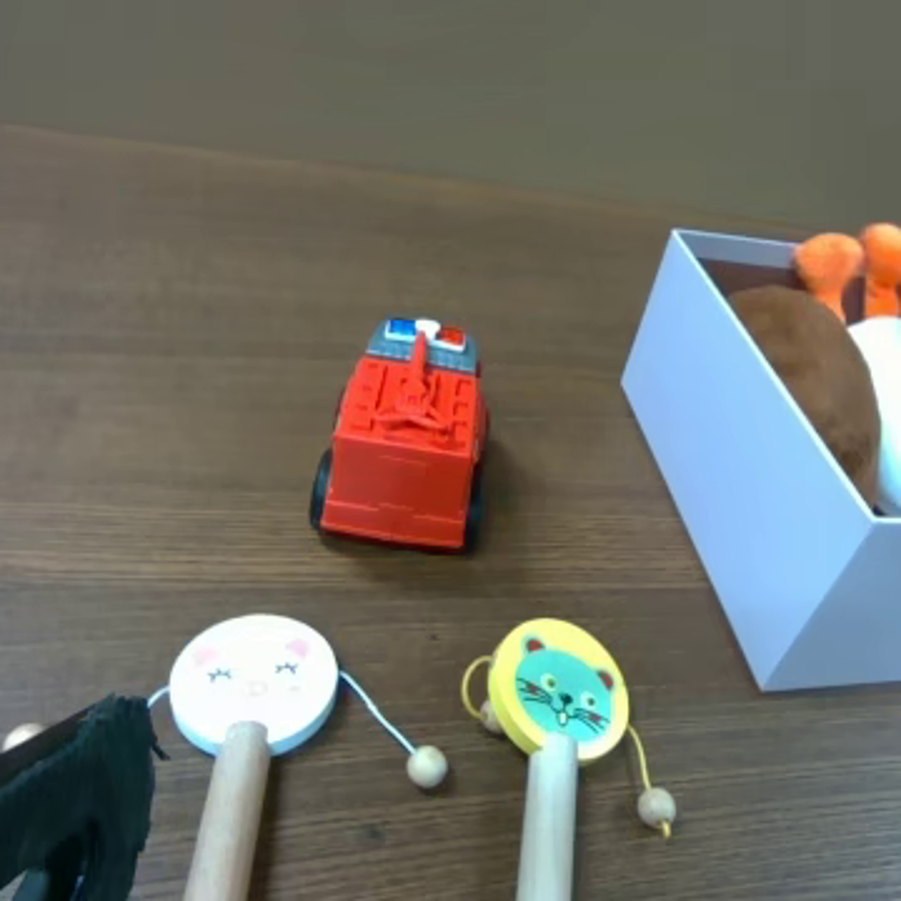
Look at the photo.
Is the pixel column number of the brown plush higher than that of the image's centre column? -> Yes
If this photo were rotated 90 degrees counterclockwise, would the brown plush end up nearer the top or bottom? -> Top
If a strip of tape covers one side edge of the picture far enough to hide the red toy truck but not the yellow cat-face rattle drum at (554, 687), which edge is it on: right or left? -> Left
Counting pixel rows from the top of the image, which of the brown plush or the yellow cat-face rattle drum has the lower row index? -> The brown plush
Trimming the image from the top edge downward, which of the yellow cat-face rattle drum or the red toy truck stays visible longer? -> The yellow cat-face rattle drum
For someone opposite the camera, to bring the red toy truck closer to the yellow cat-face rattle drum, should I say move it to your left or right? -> Left
